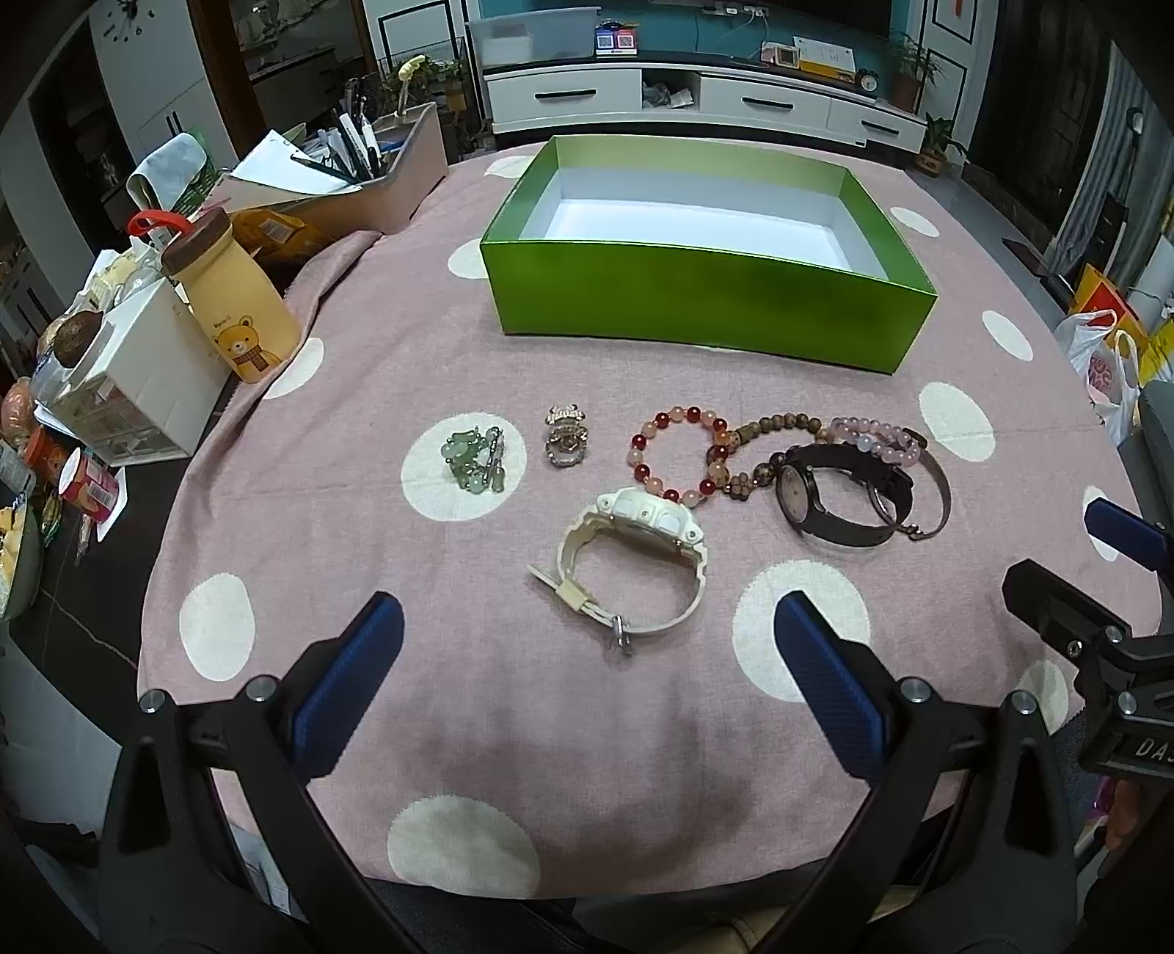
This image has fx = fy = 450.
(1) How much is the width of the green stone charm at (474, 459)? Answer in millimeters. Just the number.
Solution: 30
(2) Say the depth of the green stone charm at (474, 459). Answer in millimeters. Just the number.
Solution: 231
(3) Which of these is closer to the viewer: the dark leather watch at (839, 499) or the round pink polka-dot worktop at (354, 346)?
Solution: dark leather watch
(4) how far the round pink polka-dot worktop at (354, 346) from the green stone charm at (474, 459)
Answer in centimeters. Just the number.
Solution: 16.3
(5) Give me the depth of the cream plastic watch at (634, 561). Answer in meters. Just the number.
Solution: 0.209
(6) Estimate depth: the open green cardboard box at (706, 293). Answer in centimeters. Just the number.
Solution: 23.8
